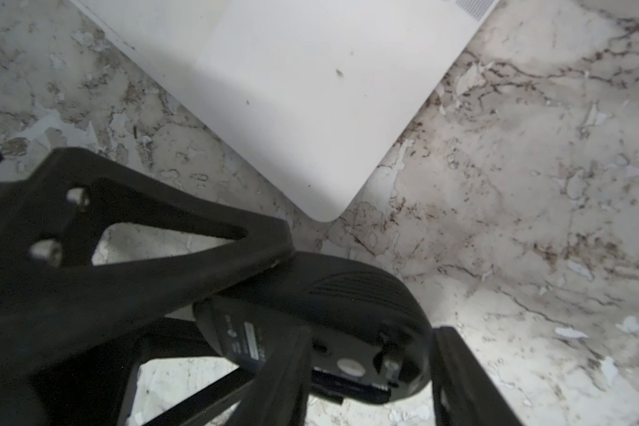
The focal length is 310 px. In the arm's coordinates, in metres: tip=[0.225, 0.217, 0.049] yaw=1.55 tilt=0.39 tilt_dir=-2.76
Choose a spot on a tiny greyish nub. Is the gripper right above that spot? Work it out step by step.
Tiny greyish nub: at (389, 364)
Spot straight below the gripper: (368, 332)
Error right in the image ≈ 0.007 m
Error up in the image ≈ -0.010 m
Image right, in the arm's axes = (cos(yaw), sin(yaw)) = (cos(1.55), sin(1.55)) = (0.021, 1.000)
Image up, in the arm's axes = (-sin(yaw), cos(yaw)) = (-1.000, 0.021)
Move = error right × image right + error up × image up = 0.007 × (0.021, 1.000) + (-0.010) × (-1.000, 0.021) = (0.010, 0.007) m
Target = tip + move = (0.225, 0.217) + (0.010, 0.007) = (0.235, 0.224) m
Length of the move = √(0.010² + 0.007²) = 0.012 m
Lined up (within 0.02 m)? 0.012 < 0.02, so yes
